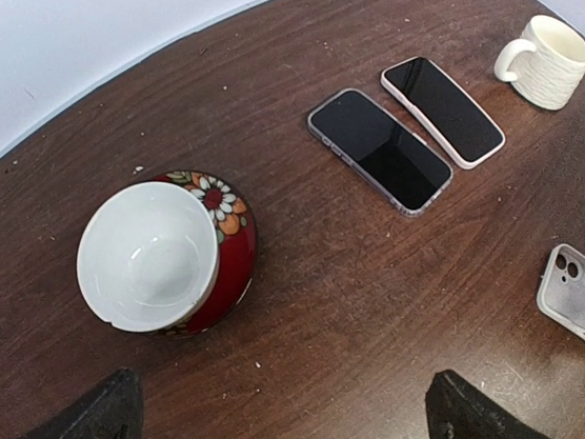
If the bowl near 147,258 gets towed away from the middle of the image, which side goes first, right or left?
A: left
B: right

A

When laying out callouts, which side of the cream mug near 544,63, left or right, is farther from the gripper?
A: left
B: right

B

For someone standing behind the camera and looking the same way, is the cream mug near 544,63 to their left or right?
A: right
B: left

A

